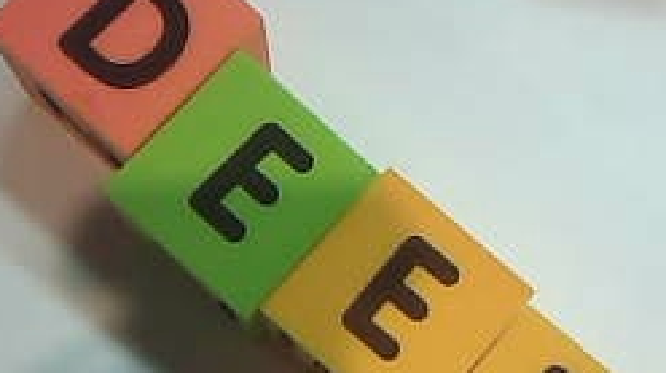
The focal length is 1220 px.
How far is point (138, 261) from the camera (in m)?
0.352
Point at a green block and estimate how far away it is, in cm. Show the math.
Position in the image: (240, 181)
Endpoints: (174, 256), (309, 110)
Size in pixels = √((309 − 174)² + (256 − 110)²) = 199 px
Physical size ≈ 5.1 cm
Distance from the camera = focal length × physical size ÷ size in pixels = 1220 × 5.1 ÷ 199 = 31.3 cm
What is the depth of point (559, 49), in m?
0.373
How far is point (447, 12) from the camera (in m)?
0.372
